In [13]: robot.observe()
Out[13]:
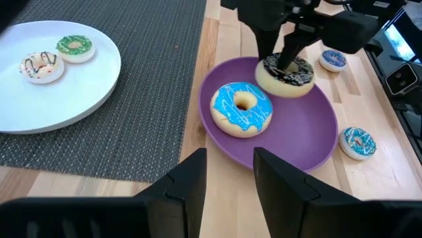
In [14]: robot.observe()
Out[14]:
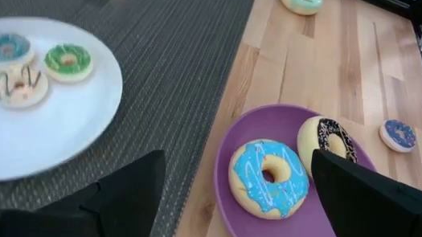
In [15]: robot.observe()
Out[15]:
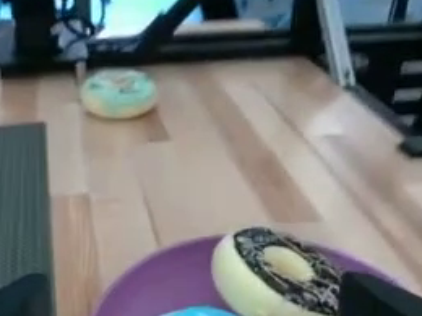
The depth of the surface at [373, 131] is 0.565 metres.
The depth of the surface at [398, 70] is 0.806 metres.
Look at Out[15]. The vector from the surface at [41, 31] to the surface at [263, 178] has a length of 0.365 metres.
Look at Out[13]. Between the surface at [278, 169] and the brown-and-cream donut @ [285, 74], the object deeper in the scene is the brown-and-cream donut @ [285, 74].
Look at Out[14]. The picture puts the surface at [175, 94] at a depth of 0.322 metres.
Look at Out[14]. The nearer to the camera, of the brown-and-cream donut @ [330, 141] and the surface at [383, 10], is the brown-and-cream donut @ [330, 141].
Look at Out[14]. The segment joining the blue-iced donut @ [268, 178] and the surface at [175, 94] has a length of 0.148 metres.
